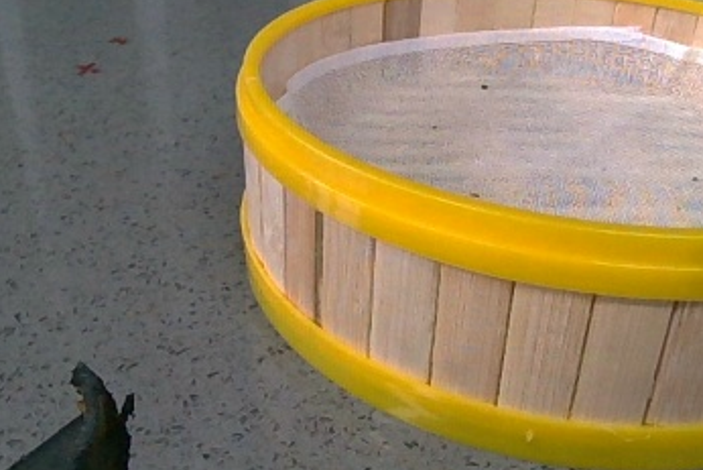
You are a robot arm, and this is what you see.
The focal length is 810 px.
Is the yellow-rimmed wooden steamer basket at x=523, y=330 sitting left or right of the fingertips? Hmm, right.
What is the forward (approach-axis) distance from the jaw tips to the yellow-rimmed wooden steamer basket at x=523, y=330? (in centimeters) Close to 7.4 centimeters.
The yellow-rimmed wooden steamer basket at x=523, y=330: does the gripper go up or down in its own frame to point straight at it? You'd move down.
